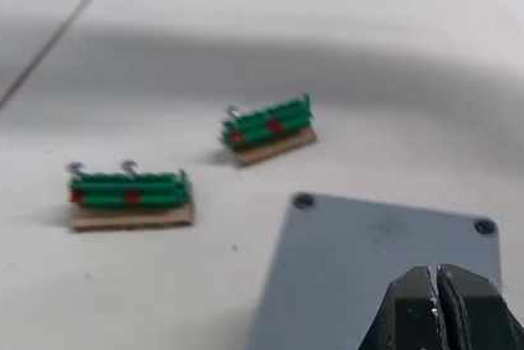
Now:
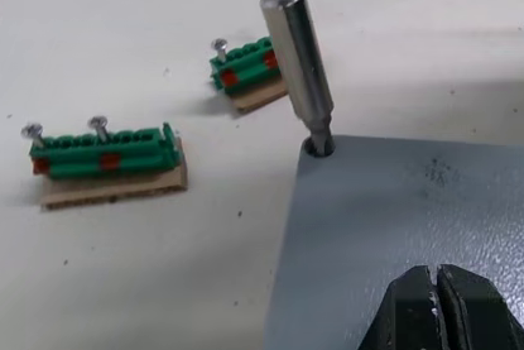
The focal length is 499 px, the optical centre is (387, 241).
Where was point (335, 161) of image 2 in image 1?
[315, 211]
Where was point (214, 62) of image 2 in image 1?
[225, 123]
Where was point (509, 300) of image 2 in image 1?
hidden
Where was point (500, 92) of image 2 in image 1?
[459, 167]
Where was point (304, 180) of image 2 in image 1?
[287, 221]
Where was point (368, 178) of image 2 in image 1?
[334, 224]
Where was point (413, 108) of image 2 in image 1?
[386, 174]
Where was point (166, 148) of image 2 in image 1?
[179, 189]
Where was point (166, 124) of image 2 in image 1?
[181, 170]
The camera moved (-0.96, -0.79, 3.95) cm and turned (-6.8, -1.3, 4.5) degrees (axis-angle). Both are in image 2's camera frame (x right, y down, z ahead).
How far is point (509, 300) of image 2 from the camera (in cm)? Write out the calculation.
In image 1: hidden, so can't triangulate
Estimated depth ≈ 10.2 cm
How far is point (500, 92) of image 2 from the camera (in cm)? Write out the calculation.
In image 1: (459, 167)
Lens distortion: small
Corrected for the turn = (459, 167) rotated by (6.8, 1.3, -4.5) degrees = (464, 99)
Disparity in x = 464 - 500 = -36 px
Pixels from centre = 464 - 387 = 77 px
Depth = (focal length × move right - pixels from centre × move ahead) / disparity = (499 × (-0.96) - 77 × 3.95) / (-36) = (-479.04 - 304.15) / (-36) = -783.19 / (-36) = 21.8 cm
